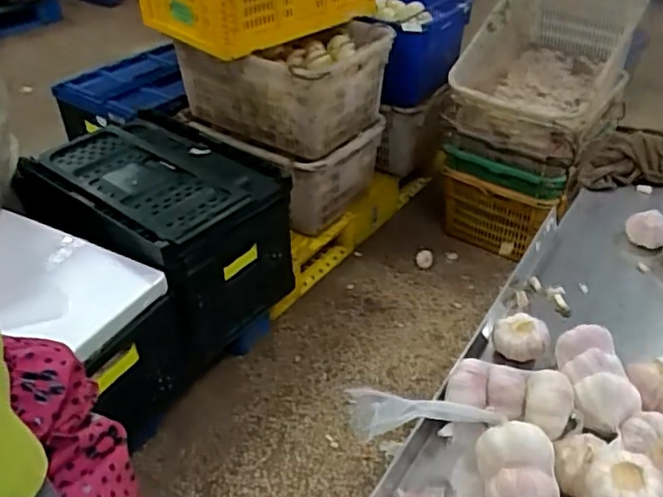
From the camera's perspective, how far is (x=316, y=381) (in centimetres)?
176.0

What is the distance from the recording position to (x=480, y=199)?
203.9 cm

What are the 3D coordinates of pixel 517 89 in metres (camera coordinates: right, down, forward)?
(0.631, -0.538, 2.068)

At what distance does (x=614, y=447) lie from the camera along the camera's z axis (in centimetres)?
53.6

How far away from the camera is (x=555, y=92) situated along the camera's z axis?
2.082 meters

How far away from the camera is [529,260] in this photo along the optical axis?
31.95 inches

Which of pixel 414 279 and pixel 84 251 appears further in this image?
pixel 414 279

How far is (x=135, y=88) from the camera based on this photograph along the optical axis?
2.078 meters

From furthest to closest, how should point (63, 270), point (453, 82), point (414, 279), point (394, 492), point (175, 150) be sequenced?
point (414, 279), point (453, 82), point (175, 150), point (63, 270), point (394, 492)

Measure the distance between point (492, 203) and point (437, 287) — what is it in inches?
12.97

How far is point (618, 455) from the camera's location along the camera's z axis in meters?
0.512

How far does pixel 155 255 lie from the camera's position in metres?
1.365

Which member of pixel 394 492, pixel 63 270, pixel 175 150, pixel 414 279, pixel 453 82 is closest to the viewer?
pixel 394 492

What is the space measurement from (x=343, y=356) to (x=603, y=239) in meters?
1.068

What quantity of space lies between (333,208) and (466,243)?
526 mm

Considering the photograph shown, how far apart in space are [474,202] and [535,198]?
23.8 cm

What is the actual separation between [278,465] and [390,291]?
70.9 centimetres

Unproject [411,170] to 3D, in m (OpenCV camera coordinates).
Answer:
(0.306, -0.297, 2.350)

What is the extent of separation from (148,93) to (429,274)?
1103mm

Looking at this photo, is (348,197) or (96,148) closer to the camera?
(96,148)

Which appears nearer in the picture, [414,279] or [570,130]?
[570,130]

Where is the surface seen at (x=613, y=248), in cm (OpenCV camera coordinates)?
(39.8, 0.1, 85.4)

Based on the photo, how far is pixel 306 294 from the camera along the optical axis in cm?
204.4
